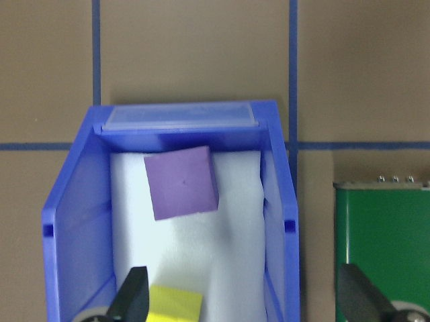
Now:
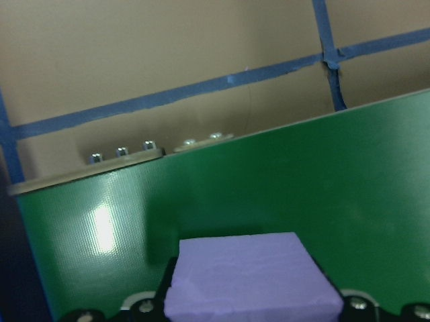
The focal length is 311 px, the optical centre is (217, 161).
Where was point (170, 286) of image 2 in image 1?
on the gripper
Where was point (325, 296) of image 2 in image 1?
on the gripper
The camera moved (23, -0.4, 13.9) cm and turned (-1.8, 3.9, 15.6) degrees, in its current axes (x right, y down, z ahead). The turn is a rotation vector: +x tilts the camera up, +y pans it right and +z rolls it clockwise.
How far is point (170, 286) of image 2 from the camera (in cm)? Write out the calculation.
Match in image 1: it moves with the camera, so can't triangulate
Depth by eye ≈ 12.1 cm
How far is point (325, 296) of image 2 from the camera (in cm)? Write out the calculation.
Match in image 1: it moves with the camera, so can't triangulate
Depth by eye ≈ 11.1 cm
